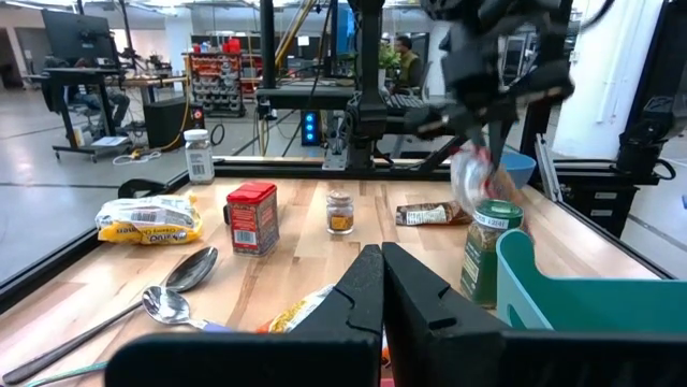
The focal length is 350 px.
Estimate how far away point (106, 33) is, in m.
3.799
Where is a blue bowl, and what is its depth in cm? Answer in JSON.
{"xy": [521, 172], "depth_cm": 61.2}
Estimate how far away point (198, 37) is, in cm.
442.8
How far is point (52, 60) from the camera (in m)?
3.686
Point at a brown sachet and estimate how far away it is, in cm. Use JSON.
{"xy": [444, 213], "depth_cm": 55.5}
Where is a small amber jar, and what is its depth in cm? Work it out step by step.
Pixel: (339, 200)
Endpoints: (340, 191), (340, 233)
Span in the image = 233 − 191 = 42 px
Actual span ≈ 6.2 cm
Depth = focal length × actual span / span in the image = 350 × 6.2 / 42 = 51.7 cm
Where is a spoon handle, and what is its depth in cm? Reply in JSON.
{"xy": [34, 366], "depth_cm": 28.7}
